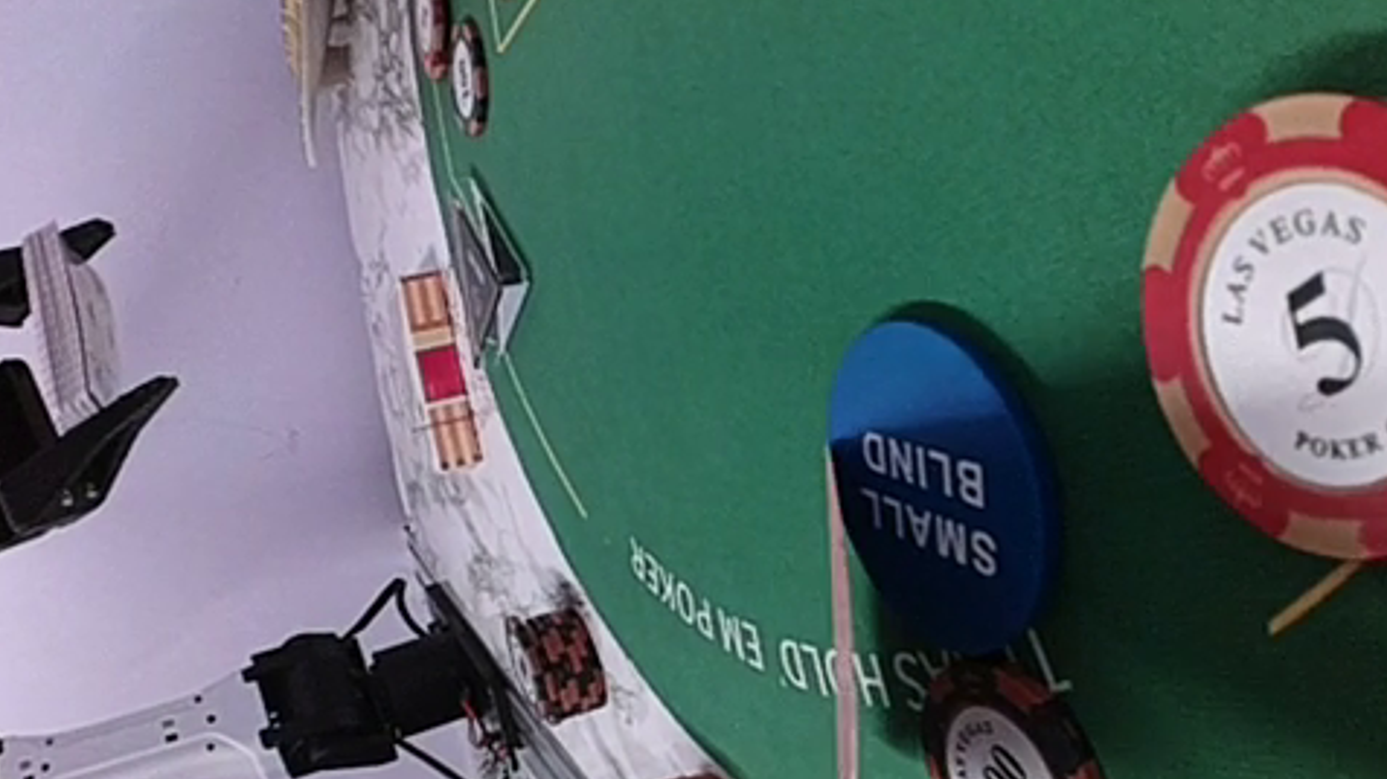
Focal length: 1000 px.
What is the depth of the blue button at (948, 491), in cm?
14.2
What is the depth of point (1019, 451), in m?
0.12
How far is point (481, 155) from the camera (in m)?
0.32
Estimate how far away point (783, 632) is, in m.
0.20
